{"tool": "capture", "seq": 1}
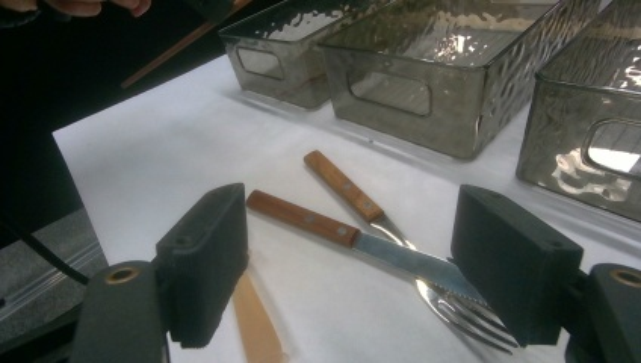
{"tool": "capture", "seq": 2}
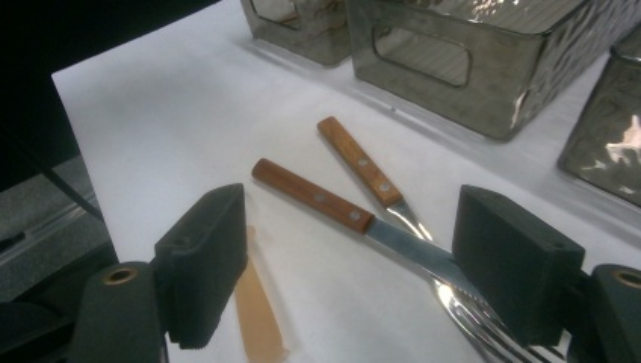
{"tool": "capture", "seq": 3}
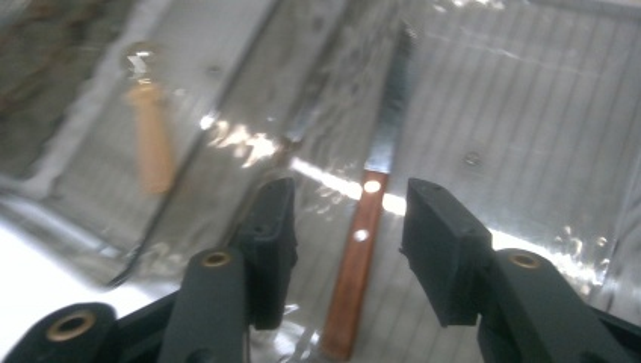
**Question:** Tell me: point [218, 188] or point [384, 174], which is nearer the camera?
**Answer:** Point [218, 188], I think.

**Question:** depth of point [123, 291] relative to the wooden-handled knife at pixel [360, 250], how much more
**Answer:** Around 2.9 centimeters, I think.

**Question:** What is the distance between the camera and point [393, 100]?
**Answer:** Looks like 20.3 centimeters.

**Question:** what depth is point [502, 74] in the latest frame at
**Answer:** Around 19.6 centimeters.

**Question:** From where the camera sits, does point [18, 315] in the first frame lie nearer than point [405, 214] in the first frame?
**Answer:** nope

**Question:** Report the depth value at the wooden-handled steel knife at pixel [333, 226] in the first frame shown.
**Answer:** The depth is 21.8 centimeters.

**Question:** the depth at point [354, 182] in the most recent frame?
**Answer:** That's 19.2 centimeters.

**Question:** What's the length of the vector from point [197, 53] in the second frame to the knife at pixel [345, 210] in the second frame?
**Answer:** I'd say 32.1 centimeters.

